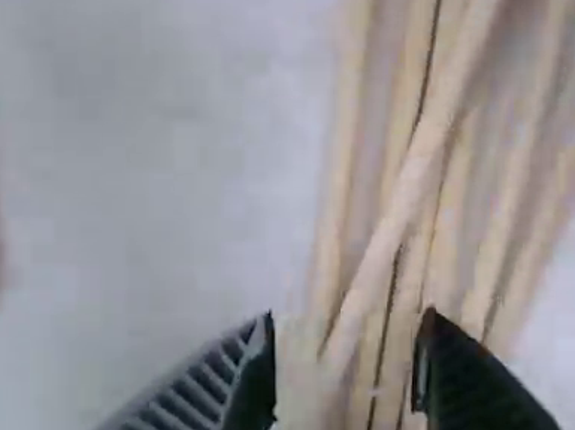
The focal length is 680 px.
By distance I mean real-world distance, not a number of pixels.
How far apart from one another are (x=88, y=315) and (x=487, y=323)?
9.4 centimetres

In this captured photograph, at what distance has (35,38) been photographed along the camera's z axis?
14.1 centimetres

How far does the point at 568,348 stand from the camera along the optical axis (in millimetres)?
149

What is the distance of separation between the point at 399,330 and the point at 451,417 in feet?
0.153

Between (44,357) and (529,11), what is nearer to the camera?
(529,11)

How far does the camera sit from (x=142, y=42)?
0.139m

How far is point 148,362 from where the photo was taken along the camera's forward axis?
0.170 metres

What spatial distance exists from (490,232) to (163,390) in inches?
2.91

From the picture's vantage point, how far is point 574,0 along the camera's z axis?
12.3 centimetres

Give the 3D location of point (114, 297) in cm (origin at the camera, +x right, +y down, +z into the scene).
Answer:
(-4.2, 2.0, 16.4)

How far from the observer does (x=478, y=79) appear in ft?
0.427

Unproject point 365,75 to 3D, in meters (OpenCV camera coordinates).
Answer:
(0.016, -0.028, 0.135)

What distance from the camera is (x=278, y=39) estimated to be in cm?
13.5

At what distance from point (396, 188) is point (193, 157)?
4.4 cm

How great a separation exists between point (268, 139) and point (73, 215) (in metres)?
0.049

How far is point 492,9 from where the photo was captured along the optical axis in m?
0.124

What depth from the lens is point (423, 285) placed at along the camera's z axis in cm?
14.7

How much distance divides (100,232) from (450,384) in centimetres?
8.6

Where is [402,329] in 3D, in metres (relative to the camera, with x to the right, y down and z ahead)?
(0.026, 0.025, 0.151)
